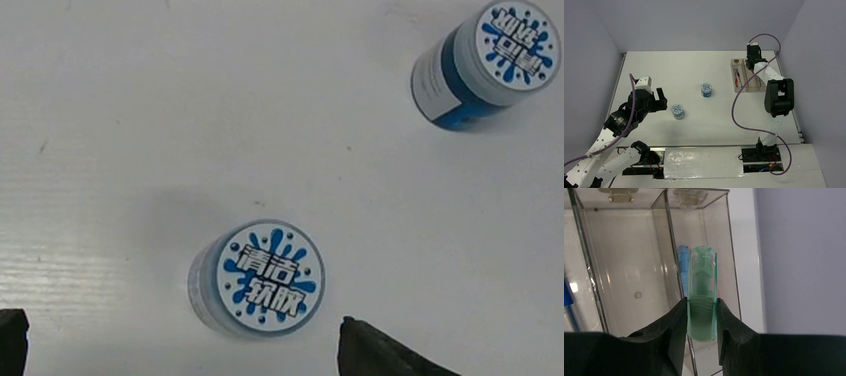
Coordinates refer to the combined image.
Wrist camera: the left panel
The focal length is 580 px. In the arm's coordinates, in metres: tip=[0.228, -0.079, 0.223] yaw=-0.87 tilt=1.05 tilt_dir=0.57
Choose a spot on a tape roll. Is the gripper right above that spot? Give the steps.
Tape roll: pixel (258, 278)
Going straight down, the gripper lands at: (120, 339)
Offset right in the image ≈ 0.067 m
Offset up in the image ≈ 0.031 m
Image right, in the arm's axes = (cos(yaw), sin(yaw)) = (cos(-0.87), sin(-0.87)) = (0.645, -0.764)
Image up, in the arm's axes = (-sin(yaw), cos(yaw)) = (0.764, 0.645)
Move = offset right × image right + offset up × image up = 0.067 × (0.645, -0.764) + 0.031 × (0.764, 0.645) = (0.067, -0.031) m
Goal = tip + move = (0.228, -0.079) + (0.067, -0.031) = (0.295, -0.110) m
Distance to move = √(0.067² + (-0.031)²) = 0.074 m
Lined up (within 0.02 m)? 0.074 ≥ 0.02, so no
